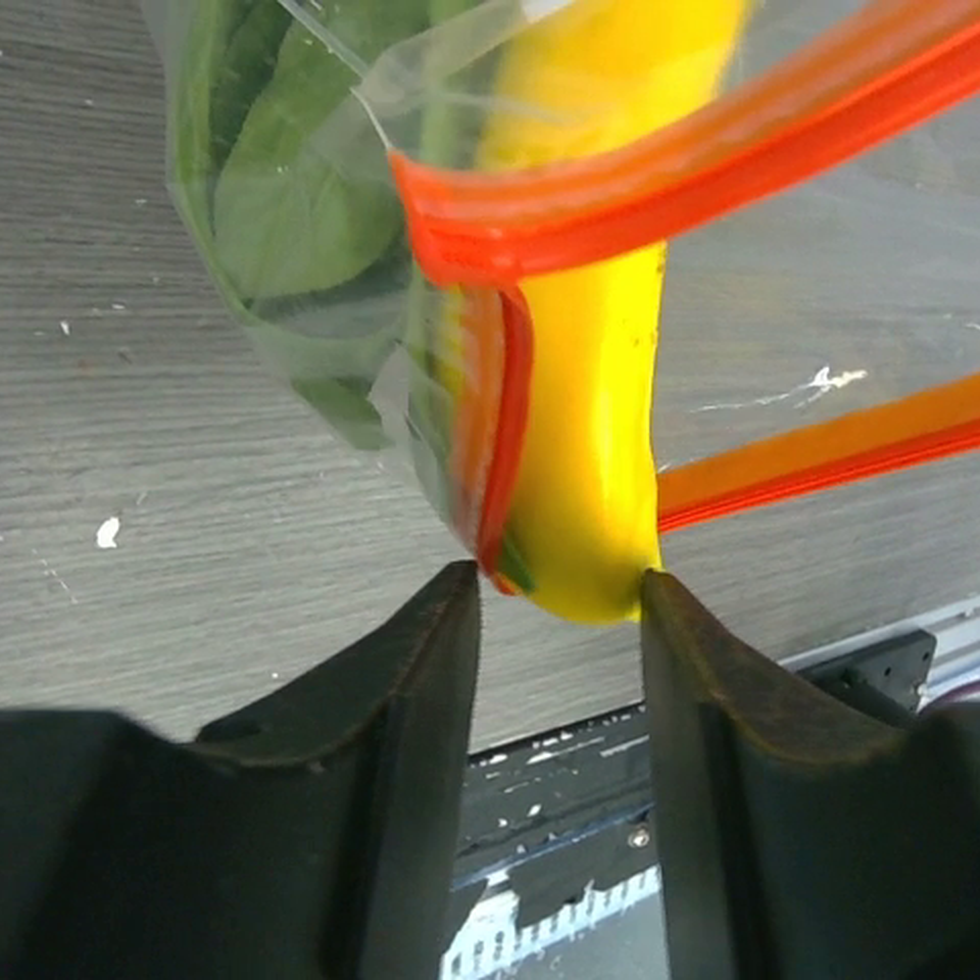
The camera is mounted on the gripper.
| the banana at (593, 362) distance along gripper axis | 1.0cm |
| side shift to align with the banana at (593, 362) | Right: 0.6cm |
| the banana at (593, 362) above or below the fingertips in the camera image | Above |
